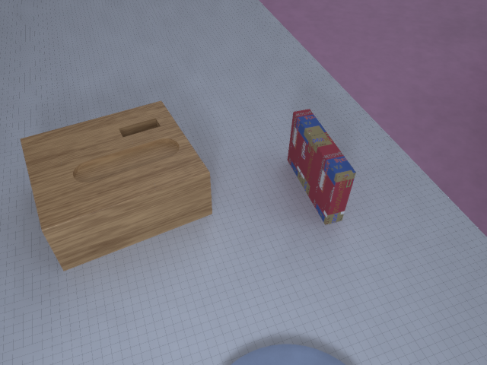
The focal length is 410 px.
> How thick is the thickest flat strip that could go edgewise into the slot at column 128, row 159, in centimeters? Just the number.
3.6
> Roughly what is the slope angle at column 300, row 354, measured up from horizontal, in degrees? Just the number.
20
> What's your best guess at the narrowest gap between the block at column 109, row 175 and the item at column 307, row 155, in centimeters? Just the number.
12.7
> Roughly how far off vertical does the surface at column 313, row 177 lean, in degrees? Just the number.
0
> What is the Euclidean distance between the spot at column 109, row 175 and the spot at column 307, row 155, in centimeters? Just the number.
23.7
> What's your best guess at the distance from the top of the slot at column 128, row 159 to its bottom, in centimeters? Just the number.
0.7
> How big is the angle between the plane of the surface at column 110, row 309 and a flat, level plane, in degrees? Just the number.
0
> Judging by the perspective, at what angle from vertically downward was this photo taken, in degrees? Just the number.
44
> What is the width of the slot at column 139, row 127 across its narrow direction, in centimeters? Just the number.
1.9
